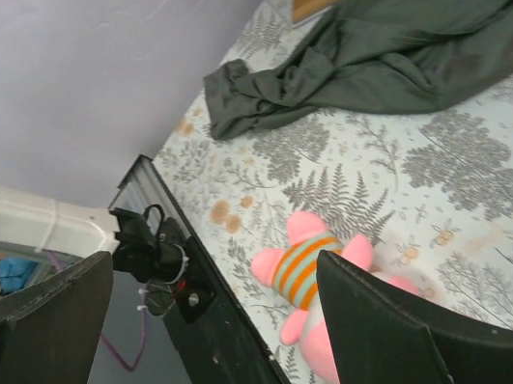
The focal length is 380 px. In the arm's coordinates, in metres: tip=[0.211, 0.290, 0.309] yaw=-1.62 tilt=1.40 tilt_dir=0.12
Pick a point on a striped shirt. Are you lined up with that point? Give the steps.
Striped shirt: at (298, 268)
Going straight down, the gripper lands at: (439, 337)
Error right in the picture ≈ -0.100 m
Error up in the picture ≈ 0.071 m
Picture right, in the arm's axes = (cos(yaw), sin(yaw)) = (cos(-1.62), sin(-1.62)) = (-0.049, -0.999)
Picture up, in the arm's axes = (-sin(yaw), cos(yaw)) = (0.999, -0.049)
Move = error right × picture right + error up × picture up = -0.100 × (-0.049, -0.999) + 0.071 × (0.999, -0.049) = (0.076, 0.096) m
Goal = tip + move = (0.211, 0.290) + (0.076, 0.096) = (0.287, 0.386) m
Distance to move = √(0.076² + 0.096²) = 0.122 m
Lined up (within 0.02 m)? 0.122 ≥ 0.02, so no
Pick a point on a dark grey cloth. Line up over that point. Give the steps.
Dark grey cloth: at (372, 53)
Going straight down, the gripper lands at: (439, 337)
Error right in the picture ≈ 0.011 m (measured parallel to the ground, though from here the point appears left of the landing spot)
Error up in the picture ≈ 0.326 m
Picture right, in the arm's axes = (cos(yaw), sin(yaw)) = (cos(-1.62), sin(-1.62)) = (-0.049, -0.999)
Picture up, in the arm's axes = (-sin(yaw), cos(yaw)) = (0.999, -0.049)
Move = error right × picture right + error up × picture up = 0.011 × (-0.049, -0.999) + 0.326 × (0.999, -0.049) = (0.325, -0.027) m
Goal = tip + move = (0.211, 0.290) + (0.325, -0.027) = (0.536, 0.263) m
Distance to move = √(0.325² + (-0.027)²) = 0.326 m
Lined up before moving (within 0.02 m)? 0.326 ≥ 0.02, so no
